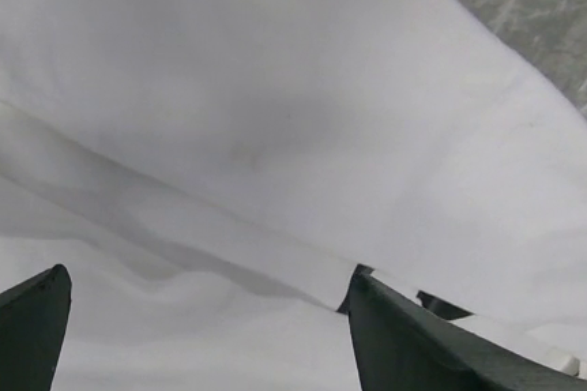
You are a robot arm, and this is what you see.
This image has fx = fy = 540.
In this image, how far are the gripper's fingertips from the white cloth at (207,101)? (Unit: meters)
Looks like 0.085 meters.
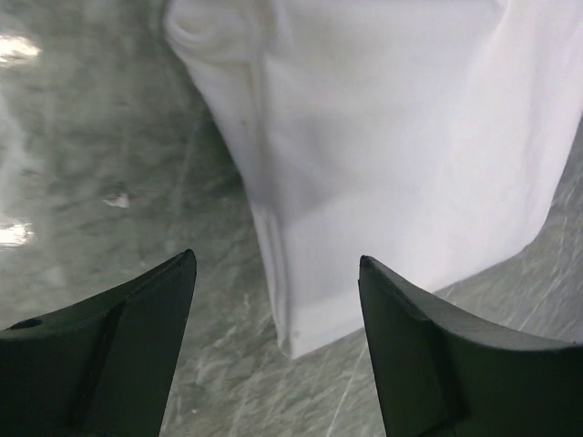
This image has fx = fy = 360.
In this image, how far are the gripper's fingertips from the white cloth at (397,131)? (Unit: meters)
Looks like 0.101 meters.
